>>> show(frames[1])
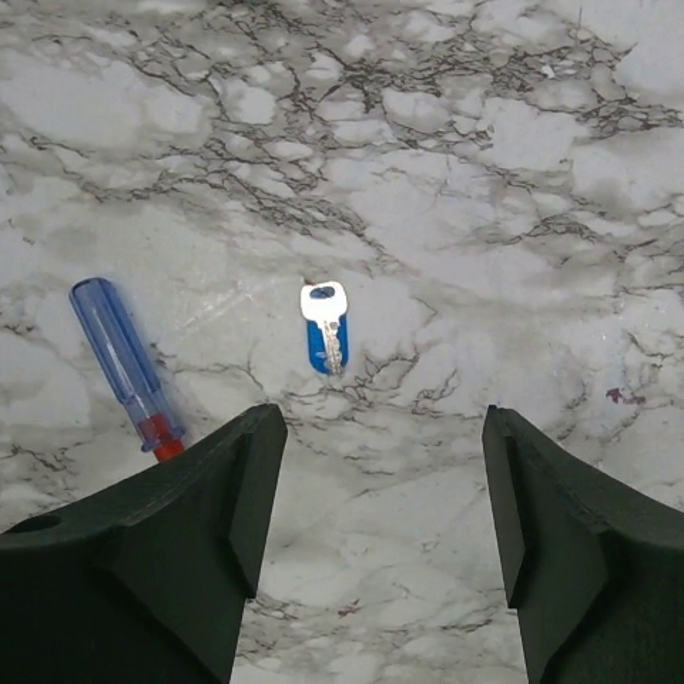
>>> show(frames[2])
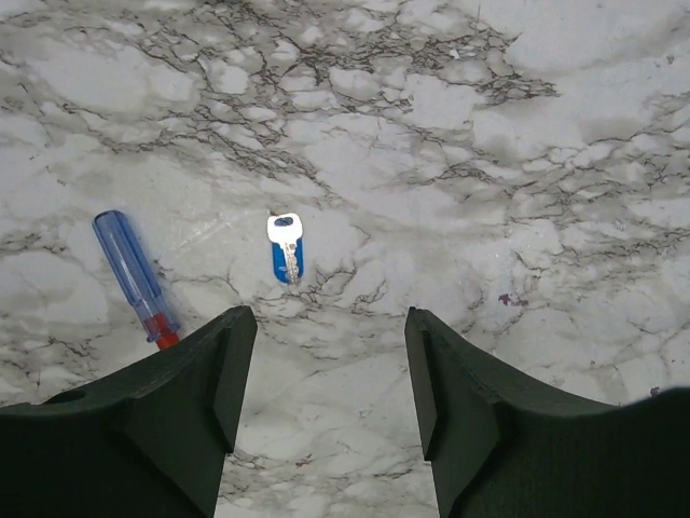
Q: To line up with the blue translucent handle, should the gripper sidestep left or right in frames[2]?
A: left
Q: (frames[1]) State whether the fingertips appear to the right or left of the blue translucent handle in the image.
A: right
